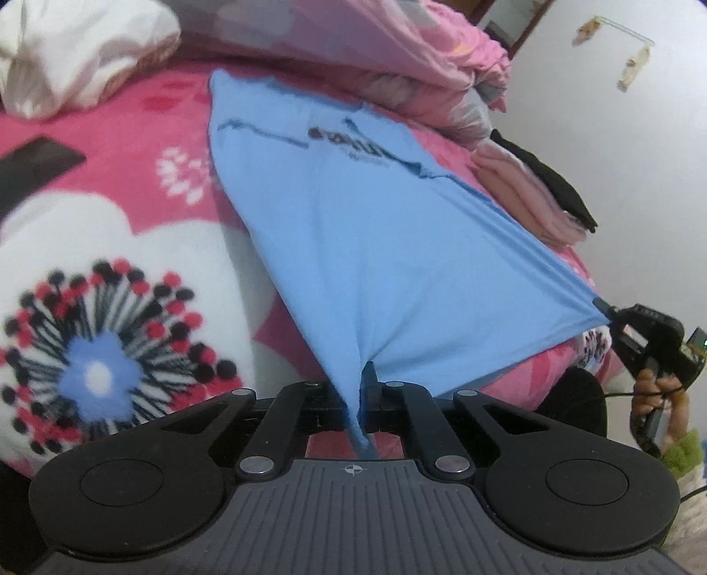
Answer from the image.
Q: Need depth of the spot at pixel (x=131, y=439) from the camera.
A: The depth is 0.063 metres.
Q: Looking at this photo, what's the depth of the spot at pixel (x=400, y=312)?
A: About 0.225 metres.
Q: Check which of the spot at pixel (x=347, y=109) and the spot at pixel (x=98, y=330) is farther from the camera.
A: The more distant is the spot at pixel (x=347, y=109).
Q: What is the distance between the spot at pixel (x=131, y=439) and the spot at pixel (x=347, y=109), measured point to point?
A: 0.617 metres
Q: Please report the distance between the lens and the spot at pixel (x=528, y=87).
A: About 1.518 metres from the camera.
